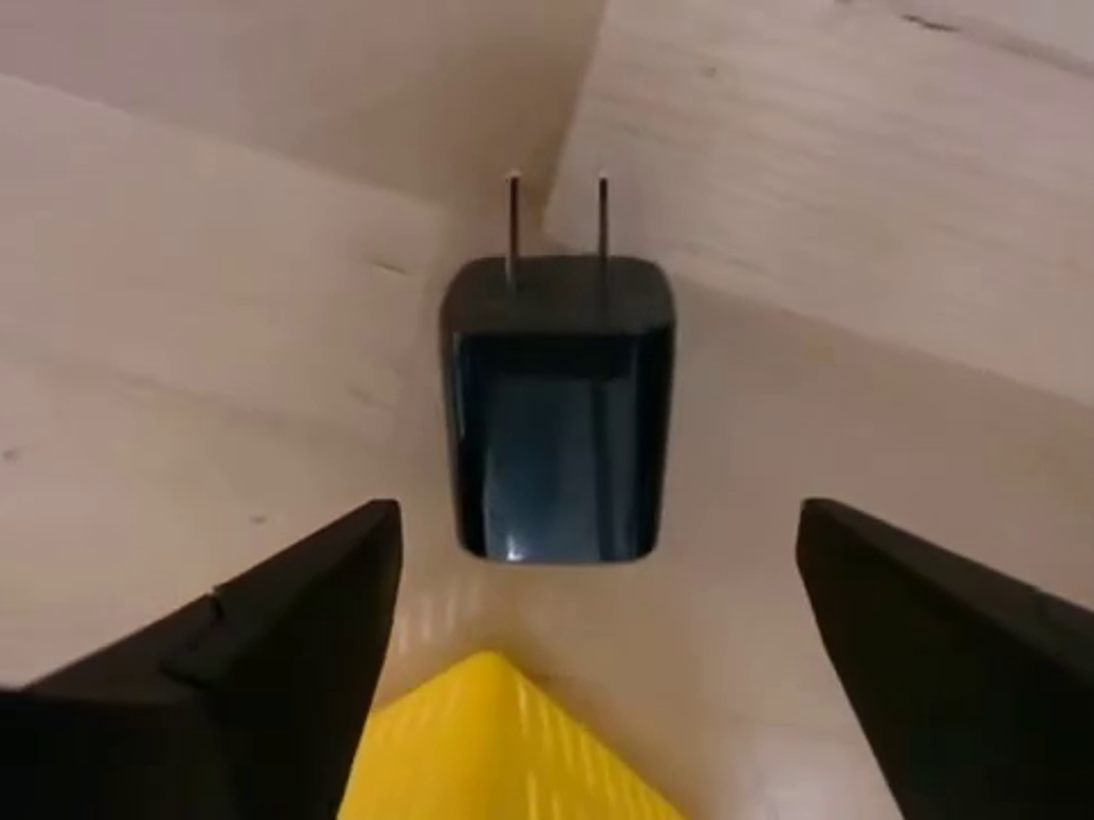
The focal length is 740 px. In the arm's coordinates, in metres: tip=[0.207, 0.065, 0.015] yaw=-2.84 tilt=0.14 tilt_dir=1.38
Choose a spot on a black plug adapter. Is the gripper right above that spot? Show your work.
Black plug adapter: at (561, 408)
Where the gripper would land: (612, 529)
Gap right in the picture ~ -0.008 m
Gap up in the picture ~ 0.020 m
Picture right, in the arm's axes = (cos(yaw), sin(yaw)) = (cos(-2.84), sin(-2.84)) = (-0.955, -0.297)
Picture up, in the arm's axes = (-sin(yaw), cos(yaw)) = (0.297, -0.955)
Move = gap right * picture right + gap up * picture up = -0.008 * (-0.955, -0.297) + 0.020 * (0.297, -0.955) = (0.014, -0.017) m
New position = tip + move = (0.207, 0.065) + (0.014, -0.017) = (0.221, 0.048) m
Length of the move = sqrt(0.014**2 + (-0.017)**2) = 0.022 m
Lined up (within 0.02 m)? 0.022 >= 0.02, so no
